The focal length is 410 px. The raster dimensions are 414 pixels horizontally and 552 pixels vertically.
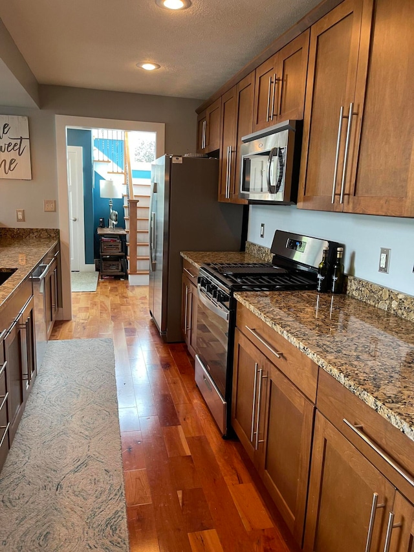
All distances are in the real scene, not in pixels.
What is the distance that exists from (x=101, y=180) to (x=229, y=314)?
5.99 metres

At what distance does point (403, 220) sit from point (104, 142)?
687 cm

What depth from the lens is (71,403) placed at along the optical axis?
108 inches

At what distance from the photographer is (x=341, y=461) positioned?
1213 millimetres

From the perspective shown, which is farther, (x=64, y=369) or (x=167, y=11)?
(x=64, y=369)

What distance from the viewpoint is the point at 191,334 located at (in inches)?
133

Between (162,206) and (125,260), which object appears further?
(125,260)

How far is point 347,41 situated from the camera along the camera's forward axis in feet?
5.56

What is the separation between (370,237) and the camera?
2043 mm

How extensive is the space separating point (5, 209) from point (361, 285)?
3522 millimetres

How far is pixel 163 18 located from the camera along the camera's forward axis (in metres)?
2.38

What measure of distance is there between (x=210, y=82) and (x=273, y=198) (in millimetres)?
1948

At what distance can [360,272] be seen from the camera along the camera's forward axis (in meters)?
2.10

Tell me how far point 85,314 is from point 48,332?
96cm

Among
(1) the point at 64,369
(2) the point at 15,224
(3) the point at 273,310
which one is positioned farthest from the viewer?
(2) the point at 15,224

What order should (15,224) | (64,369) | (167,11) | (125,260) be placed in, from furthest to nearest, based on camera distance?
(125,260) > (15,224) > (64,369) > (167,11)

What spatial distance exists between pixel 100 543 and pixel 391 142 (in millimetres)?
1891

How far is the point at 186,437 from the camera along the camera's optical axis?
7.83 ft

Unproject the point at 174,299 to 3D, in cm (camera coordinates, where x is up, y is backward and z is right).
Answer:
(-21, -379, -30)

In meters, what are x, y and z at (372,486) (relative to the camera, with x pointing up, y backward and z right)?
(-0.54, -1.06, 0.43)

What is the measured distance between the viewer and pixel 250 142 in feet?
8.74

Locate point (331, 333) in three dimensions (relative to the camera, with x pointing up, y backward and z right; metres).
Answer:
(-0.22, -1.54, 0.47)

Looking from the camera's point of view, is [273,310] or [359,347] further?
[273,310]
